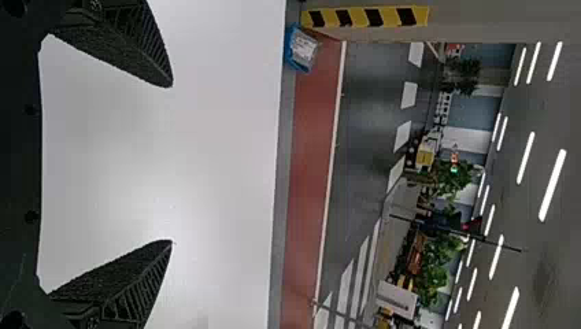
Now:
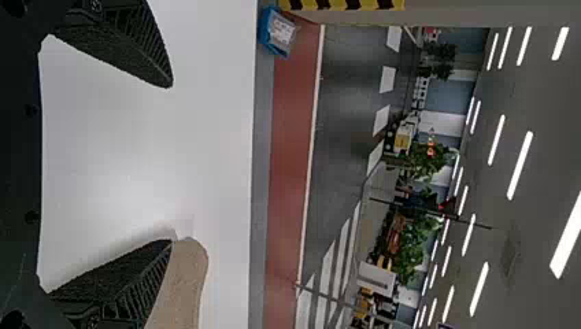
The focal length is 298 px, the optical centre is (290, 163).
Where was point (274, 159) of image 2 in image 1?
[294, 174]
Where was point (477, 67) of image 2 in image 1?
[504, 83]
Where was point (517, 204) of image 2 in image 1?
[549, 227]
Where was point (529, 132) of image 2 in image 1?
[562, 150]
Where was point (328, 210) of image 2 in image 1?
[347, 226]
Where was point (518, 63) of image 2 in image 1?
[548, 79]
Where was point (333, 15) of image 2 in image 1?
[355, 32]
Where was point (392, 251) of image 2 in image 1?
[413, 271]
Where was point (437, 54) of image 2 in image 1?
[461, 69]
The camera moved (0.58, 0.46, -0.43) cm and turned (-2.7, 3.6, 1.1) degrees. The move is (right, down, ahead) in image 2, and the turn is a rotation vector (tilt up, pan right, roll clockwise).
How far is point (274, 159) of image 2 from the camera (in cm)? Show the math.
Match in image 1: (294, 174)
Lens distortion: small
With the camera's turn undone = (294, 174) rotated by (2.7, -3.6, -1.1) degrees = (275, 160)
Shift in x = 275 - 274 = 1 px, too small to triangulate
Estimated depth ~ 237.2 cm
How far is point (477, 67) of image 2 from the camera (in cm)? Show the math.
Match in image 1: (504, 83)
Lens distortion: small
With the camera's turn undone = (504, 83) rotated by (2.7, -3.6, -1.1) degrees = (478, 68)
Shift in x = 478 - 477 = 1 px, too small to triangulate
Estimated depth ~ 1255.9 cm
